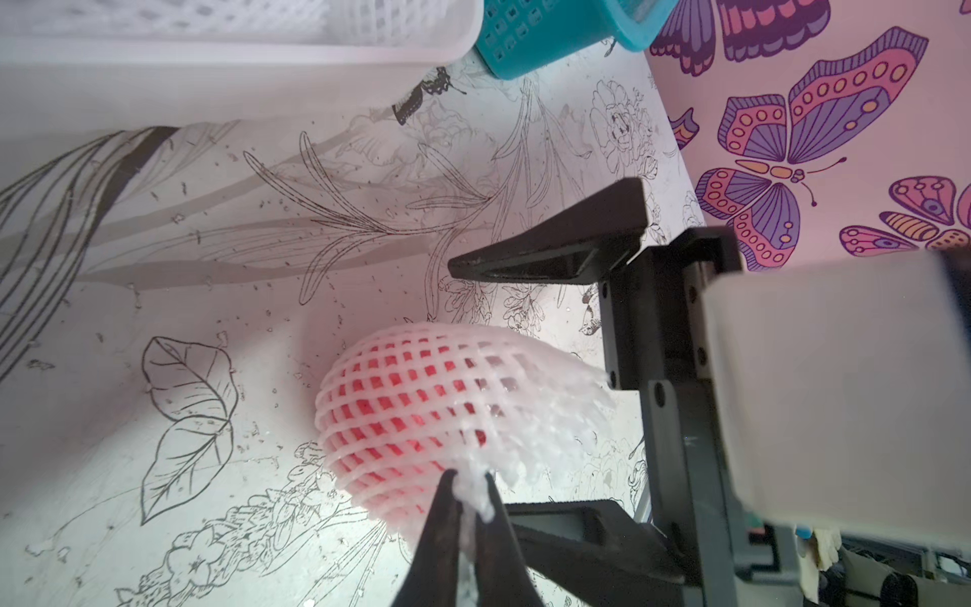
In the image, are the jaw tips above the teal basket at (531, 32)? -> no
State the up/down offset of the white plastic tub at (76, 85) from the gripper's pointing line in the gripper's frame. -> up: 95 millimeters
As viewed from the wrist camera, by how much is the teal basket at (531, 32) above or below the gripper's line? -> up: 132 millimeters
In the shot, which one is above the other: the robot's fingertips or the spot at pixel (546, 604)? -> the robot's fingertips
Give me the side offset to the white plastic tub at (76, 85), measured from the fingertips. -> left: 116 millimeters
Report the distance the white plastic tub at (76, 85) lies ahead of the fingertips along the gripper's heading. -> roughly 53 millimeters
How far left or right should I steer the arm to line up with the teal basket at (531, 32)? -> right: 40 millimeters
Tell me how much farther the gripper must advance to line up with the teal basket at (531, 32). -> roughly 202 millimeters
